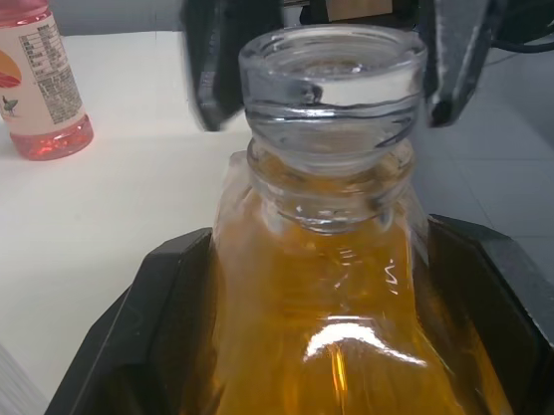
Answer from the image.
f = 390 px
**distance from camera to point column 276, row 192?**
About 7.5 cm.

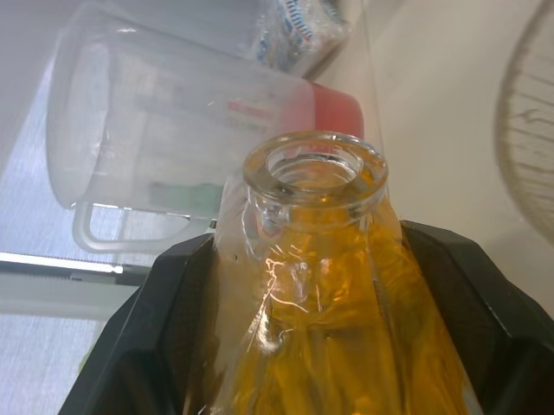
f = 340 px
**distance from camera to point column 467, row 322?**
About 6.6 cm.

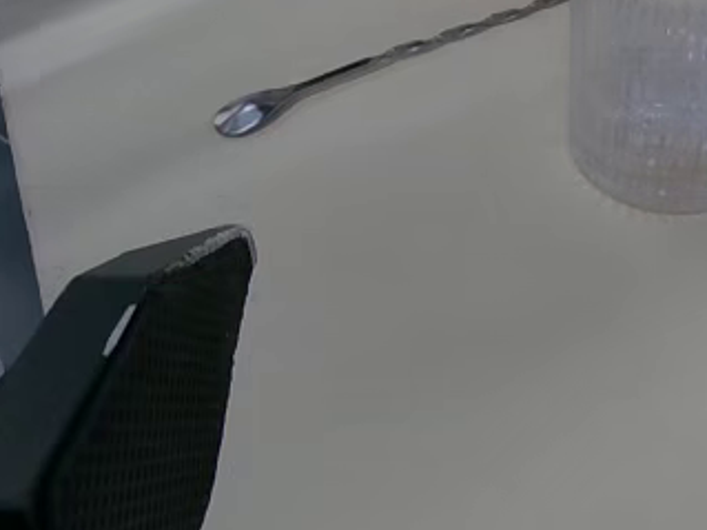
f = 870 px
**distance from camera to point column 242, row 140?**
About 30.7 cm.

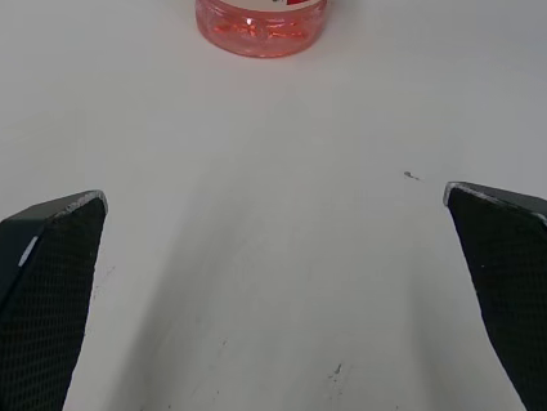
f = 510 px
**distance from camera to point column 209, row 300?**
About 14.7 cm.

